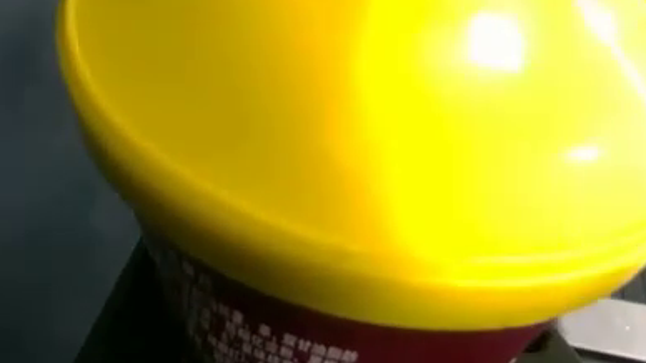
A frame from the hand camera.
Tell me how far into the scene the surface at column 15, row 9 sits, measured from the camera. Reply in plain English.
=> I'd estimate 12.9in.
Let me check the distance from the surface at column 9, row 242 to the surface at column 44, row 262. Reply in plain English.
=> ~0.8in
What's the spatial distance between the surface at column 34, row 243 and the surface at column 17, row 172? Reply in plain English.
=> I get 1.7in.
